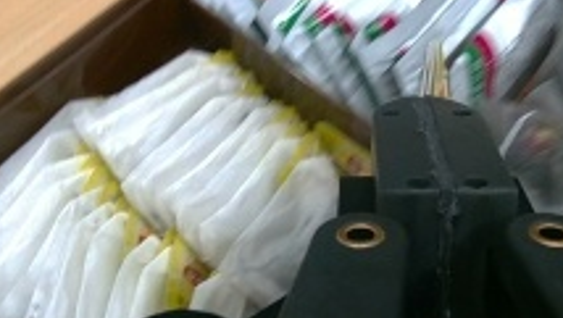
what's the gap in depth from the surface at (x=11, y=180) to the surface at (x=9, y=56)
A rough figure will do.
about 8 centimetres
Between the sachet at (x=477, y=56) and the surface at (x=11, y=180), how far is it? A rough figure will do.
about 16 centimetres
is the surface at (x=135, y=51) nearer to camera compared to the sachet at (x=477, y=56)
nope
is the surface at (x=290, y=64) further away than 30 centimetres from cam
nope
